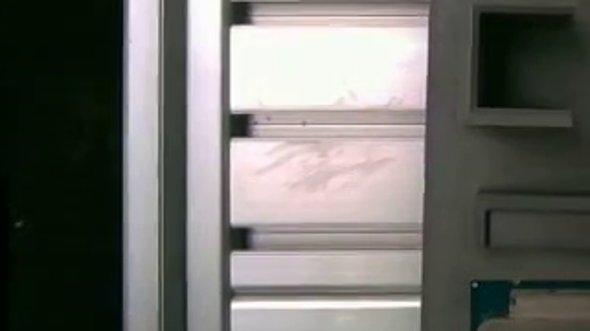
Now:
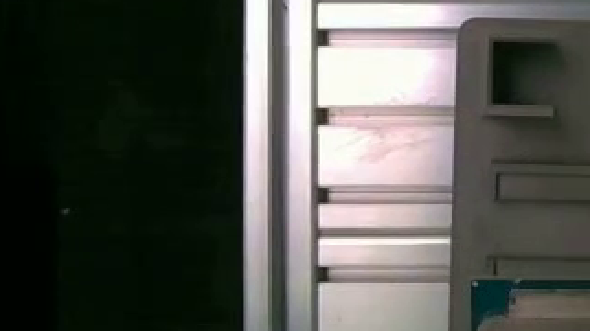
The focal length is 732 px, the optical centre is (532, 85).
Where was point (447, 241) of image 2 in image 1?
[415, 304]
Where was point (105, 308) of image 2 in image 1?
[62, 329]
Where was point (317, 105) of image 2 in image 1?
[229, 110]
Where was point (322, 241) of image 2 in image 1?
[237, 305]
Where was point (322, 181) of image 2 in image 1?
[237, 217]
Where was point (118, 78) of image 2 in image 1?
[77, 75]
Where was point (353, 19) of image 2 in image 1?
out of view
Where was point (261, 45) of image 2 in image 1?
[150, 21]
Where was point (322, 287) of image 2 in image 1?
out of view
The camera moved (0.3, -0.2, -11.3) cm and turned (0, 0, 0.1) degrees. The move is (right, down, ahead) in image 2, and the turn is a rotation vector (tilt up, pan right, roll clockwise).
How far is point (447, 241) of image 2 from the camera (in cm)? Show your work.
Same point in image 1: (415, 304)
Lens distortion: small
With the camera's turn undone = (415, 304) rotated by (0, 0, -0.1) degrees = (415, 304)
Shift in y = 304 − 241 = 63 px
Pixels from centre = 304 − 85 = 219 px
Depth = (focal length × move down − pixels from centre × move ahead) ÷ shift = (732 × (-0.2) − 219 × (-11.3)) ÷ 63 = (-146.4 − (-2474.7)) ÷ 63 = 2328.3 ÷ 63 = 37.0 cm
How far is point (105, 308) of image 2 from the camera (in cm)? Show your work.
Same point in image 1: (62, 329)
Lens distortion: too large to triangulate
Depth by eye ≈ 119.7 cm
